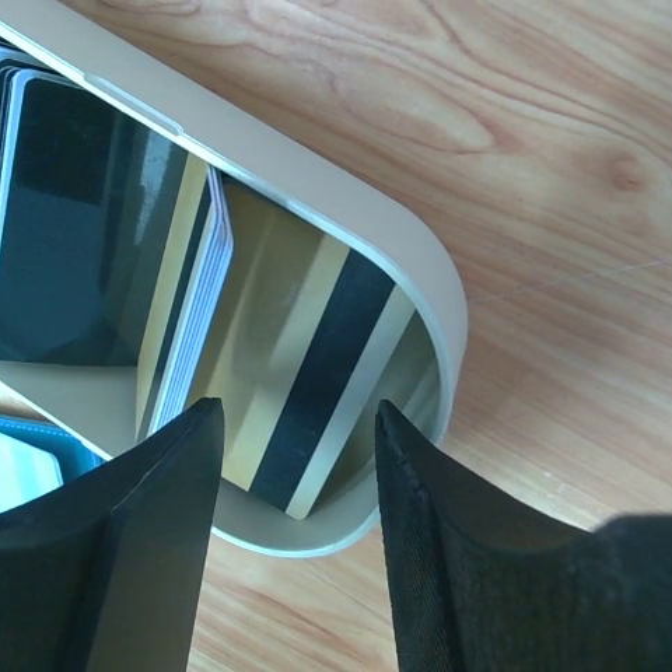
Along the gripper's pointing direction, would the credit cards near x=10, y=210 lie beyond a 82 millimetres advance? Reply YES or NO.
NO

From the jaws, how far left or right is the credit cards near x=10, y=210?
72 millimetres to the left

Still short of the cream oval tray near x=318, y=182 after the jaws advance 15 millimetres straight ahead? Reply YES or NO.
YES

